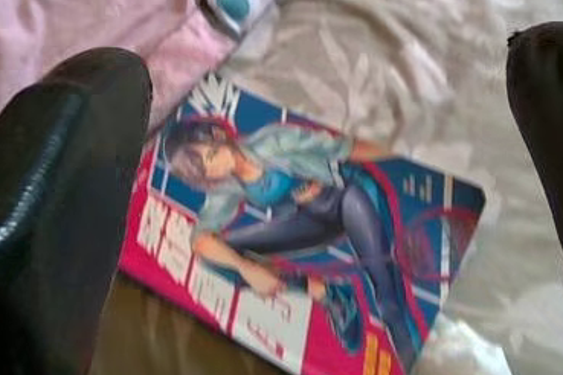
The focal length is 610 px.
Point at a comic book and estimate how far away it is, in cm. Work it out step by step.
Location: (312, 244)
Opposite edges: (243, 344), (335, 131)
Apparent size = √((335 - 243)² + (344 - 131)²) = 232 px
Physical size ≈ 15.3 cm
Distance = focal length · physical size / apparent size = 610 · 15.3 / 232 = 40.2 cm
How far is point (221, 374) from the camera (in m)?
0.361
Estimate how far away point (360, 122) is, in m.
0.445
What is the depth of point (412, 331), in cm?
34.6
